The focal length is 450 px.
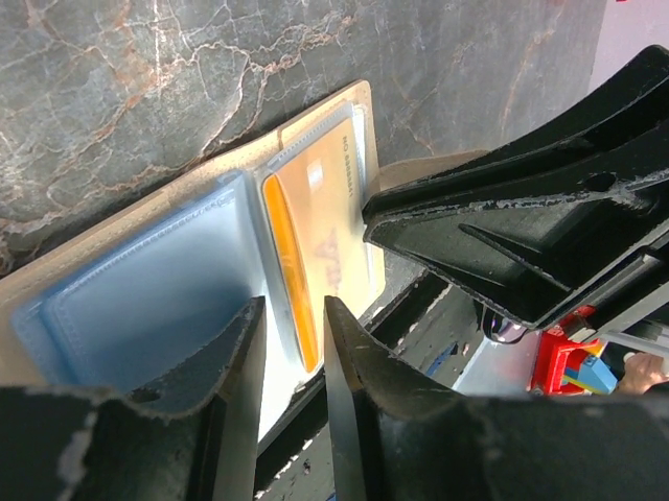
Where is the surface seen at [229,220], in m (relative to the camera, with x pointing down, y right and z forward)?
(-0.008, -0.030, 0.127)

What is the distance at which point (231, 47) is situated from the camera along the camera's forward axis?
122 millimetres

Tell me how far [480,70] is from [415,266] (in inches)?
4.84

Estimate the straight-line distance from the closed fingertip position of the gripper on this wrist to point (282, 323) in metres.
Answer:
0.013

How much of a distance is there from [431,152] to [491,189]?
0.273 ft

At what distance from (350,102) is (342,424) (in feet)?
0.390

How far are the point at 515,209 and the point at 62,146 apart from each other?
0.484 feet

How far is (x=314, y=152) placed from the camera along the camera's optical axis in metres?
0.152

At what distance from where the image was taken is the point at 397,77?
0.199 m

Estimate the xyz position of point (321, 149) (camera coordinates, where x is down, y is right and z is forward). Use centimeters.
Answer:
(-3.4, -0.5, 15.5)

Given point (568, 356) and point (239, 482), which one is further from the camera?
point (568, 356)

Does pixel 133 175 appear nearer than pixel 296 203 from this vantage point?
Yes

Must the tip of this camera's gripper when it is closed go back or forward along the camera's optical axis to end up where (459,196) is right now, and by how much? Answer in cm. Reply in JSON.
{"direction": "forward", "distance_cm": 2.3}

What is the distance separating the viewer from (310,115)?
15.0 centimetres

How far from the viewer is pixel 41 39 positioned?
0.084 meters

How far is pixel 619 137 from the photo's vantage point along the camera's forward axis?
169 millimetres

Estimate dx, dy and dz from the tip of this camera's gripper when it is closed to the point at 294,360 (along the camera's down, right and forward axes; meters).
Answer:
(0.023, -0.002, 0.023)

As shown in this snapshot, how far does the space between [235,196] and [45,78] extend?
5.4cm

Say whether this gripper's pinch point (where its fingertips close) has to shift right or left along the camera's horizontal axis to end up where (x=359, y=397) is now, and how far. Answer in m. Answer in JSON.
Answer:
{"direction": "right", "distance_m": 0.017}

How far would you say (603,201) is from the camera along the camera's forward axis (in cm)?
16.8

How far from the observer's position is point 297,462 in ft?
0.693

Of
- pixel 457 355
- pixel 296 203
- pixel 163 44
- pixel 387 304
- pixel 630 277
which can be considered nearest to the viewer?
pixel 163 44

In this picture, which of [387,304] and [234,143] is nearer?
[234,143]

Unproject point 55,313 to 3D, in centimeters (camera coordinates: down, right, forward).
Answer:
(1.4, -6.0, 9.2)

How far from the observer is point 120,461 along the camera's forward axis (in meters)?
0.035

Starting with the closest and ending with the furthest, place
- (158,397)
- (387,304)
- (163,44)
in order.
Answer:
(158,397)
(163,44)
(387,304)

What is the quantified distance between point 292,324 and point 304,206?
0.043 m
